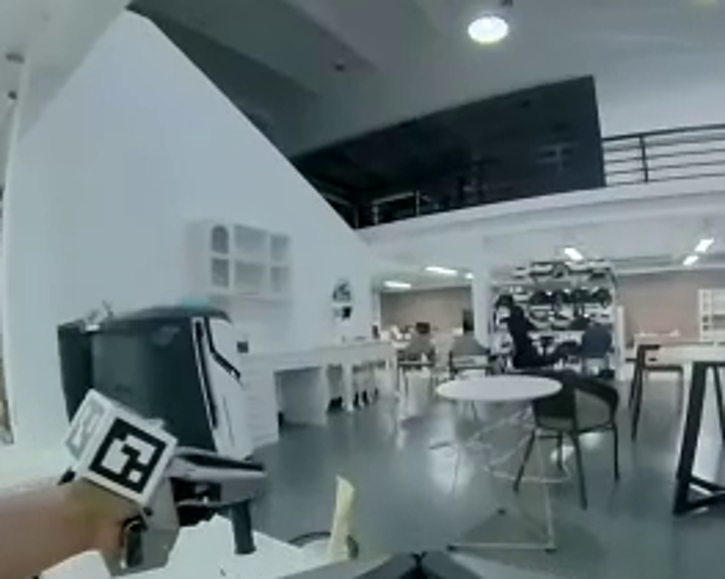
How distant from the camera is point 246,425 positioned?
2.24m

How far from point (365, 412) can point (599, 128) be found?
5542mm

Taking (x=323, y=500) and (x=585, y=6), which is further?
(x=585, y=6)

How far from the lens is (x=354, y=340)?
5.21m

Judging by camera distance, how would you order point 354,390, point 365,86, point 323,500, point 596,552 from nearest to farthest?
point 596,552, point 323,500, point 354,390, point 365,86

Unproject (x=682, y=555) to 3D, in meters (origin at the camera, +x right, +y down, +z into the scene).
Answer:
(1.205, 0.996, 1.090)

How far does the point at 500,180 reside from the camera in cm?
706.0

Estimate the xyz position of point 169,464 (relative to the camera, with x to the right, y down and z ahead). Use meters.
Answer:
(-0.183, 0.156, 0.352)

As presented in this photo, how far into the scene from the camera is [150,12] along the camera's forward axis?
6.04 meters

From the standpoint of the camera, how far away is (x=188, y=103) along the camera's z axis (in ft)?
12.00

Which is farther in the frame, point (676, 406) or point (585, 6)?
point (585, 6)

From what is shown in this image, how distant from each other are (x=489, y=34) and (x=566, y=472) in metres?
5.62

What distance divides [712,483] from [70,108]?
15.050 ft

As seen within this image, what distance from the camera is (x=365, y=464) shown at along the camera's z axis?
266.9 cm

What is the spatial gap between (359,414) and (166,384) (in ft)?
8.83

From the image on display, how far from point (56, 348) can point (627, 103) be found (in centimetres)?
734.4

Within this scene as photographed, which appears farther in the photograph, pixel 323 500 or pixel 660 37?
pixel 660 37

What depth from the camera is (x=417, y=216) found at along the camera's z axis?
25.654ft

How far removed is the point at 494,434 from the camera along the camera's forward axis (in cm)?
313.8

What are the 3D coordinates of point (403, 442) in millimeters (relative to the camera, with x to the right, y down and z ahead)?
(311, 1208, 3117)

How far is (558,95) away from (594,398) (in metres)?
6.42

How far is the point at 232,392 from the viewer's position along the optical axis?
86.75 inches

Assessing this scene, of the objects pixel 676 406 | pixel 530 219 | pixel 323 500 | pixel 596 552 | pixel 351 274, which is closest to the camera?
pixel 596 552
